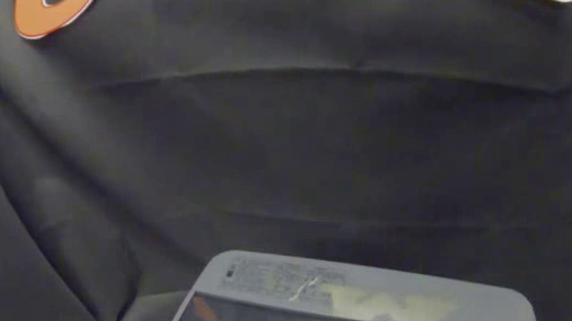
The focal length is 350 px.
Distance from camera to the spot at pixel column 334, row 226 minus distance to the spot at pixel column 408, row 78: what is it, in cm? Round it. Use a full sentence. The range offset of the spot at pixel column 334, row 226 beyond the spot at pixel column 408, row 78 is 9 cm.
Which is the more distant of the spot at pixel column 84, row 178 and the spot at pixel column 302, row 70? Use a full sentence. From the camera's viewpoint, the farther of the spot at pixel column 84, row 178 and the spot at pixel column 302, row 70 is the spot at pixel column 84, row 178.
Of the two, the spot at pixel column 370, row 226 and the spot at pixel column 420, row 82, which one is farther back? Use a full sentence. Given the spot at pixel column 370, row 226 and the spot at pixel column 420, row 82, the farther one from the lens is the spot at pixel column 370, row 226.
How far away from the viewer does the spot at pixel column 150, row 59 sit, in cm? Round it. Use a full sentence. The depth of the spot at pixel column 150, row 59 is 38 cm.
